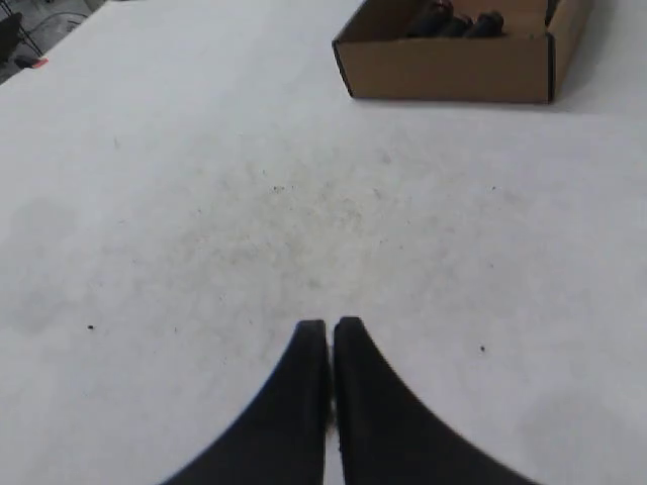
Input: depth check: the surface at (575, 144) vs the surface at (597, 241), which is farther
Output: surface at (575, 144)
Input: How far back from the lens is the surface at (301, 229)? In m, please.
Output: 0.305
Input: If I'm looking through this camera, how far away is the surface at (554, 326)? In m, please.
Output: 0.218
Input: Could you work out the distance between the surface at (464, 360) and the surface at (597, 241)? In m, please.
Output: 0.087
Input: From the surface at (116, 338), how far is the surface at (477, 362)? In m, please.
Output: 0.203
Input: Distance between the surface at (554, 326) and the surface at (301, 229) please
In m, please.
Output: 0.150
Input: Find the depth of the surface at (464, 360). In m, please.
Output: 0.220
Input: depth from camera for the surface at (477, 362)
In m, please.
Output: 0.218
